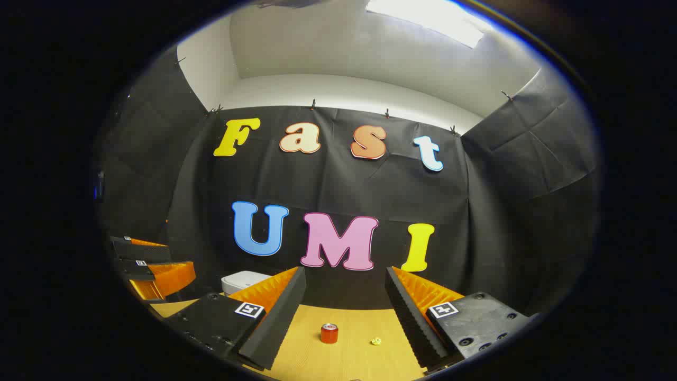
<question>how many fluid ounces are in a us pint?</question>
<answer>16 fluid ounces</answer>
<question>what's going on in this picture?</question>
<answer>a fisheye view shows two black and orange gripper fingers over a table with a small red item and a tiny yellowish one, in front of a dark backdrop with colorful letters spelling "fast umi".</answer>
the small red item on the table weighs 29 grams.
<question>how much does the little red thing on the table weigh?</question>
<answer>it weighs 29 grams.</answer>
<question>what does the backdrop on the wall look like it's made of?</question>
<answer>it looks like black fabric.</answer>
<question>Give me the depth of the point seen at x=244, y=281. Report lengths in centimeters. Reply in plain English.</question>
<answer>The point seen at x=244, y=281 sits about 42.2 cm away.</answer>
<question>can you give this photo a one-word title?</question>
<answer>gripper</answer>
